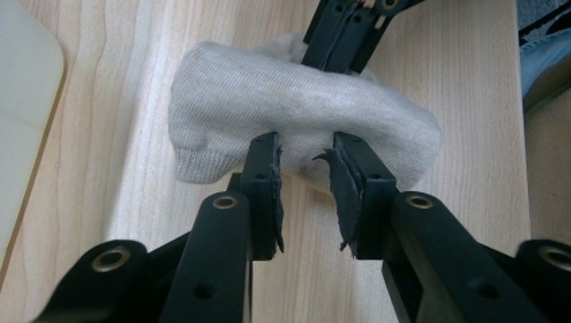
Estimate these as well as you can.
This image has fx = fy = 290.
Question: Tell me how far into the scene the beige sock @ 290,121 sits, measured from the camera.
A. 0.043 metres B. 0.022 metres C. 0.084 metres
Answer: C

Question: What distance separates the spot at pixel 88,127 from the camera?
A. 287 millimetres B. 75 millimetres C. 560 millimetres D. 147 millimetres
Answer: D

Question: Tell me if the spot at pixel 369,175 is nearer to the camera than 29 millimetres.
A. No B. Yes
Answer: A

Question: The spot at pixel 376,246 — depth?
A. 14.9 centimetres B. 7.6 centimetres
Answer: B

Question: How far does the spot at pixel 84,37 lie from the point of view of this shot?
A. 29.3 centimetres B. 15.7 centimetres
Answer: B

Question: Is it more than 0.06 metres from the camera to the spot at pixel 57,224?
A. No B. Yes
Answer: B

